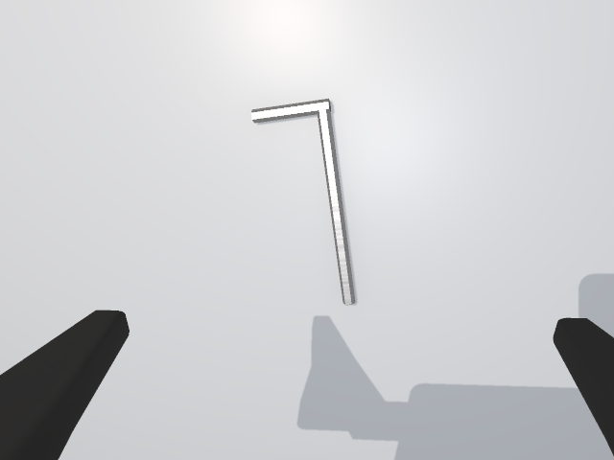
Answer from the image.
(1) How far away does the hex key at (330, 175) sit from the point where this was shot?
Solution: ~0.189 m
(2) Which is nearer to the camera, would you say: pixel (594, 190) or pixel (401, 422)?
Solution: pixel (594, 190)
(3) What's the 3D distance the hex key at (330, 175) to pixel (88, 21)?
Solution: ~0.119 m
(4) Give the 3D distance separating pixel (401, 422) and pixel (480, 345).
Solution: ~0.052 m
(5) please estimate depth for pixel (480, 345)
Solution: ~0.196 m
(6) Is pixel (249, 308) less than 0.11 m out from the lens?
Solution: nope
